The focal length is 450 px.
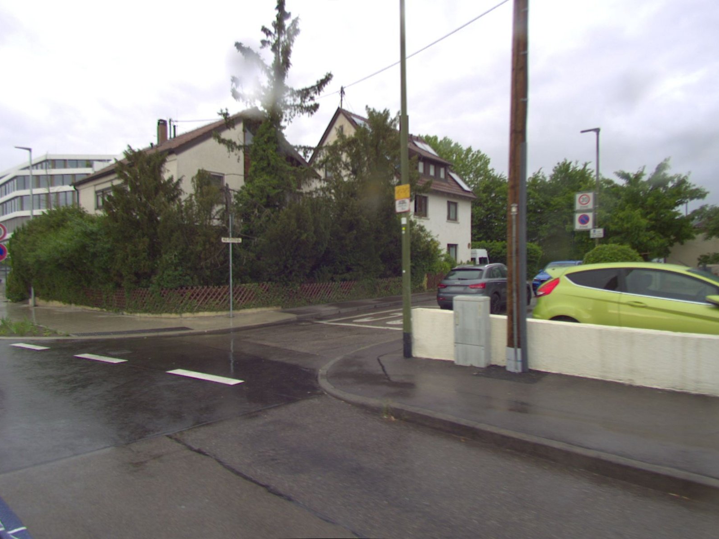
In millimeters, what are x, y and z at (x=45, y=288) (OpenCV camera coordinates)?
(-14702, 847, 20218)

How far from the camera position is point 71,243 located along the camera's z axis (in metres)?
15.1

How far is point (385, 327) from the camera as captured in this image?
40.4 feet

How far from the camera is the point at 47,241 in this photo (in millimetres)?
18625

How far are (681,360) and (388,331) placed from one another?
7244mm

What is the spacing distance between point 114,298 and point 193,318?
13.0ft

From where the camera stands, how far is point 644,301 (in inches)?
259

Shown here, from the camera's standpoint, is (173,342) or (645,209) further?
(645,209)

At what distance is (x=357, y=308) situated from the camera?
737 inches

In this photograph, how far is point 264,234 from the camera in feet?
51.5

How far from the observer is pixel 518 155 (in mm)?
5862

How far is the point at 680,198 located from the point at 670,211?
90 centimetres

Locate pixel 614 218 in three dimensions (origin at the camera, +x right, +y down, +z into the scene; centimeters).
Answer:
(870, -171, 1580)

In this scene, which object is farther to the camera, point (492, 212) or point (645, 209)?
point (492, 212)

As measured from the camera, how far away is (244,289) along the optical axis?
1447cm

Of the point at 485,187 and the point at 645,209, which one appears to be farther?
the point at 485,187

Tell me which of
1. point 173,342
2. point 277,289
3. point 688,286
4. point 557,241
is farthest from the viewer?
point 557,241

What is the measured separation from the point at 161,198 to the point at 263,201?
391 cm

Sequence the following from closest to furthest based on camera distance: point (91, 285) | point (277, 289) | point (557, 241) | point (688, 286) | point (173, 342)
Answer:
1. point (688, 286)
2. point (173, 342)
3. point (277, 289)
4. point (91, 285)
5. point (557, 241)

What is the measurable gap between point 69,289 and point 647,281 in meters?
20.1

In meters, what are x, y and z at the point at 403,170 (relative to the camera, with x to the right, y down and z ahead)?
(0.68, -1.51, 7.05)

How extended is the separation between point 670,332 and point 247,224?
14057 millimetres

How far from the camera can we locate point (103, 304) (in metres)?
16.1
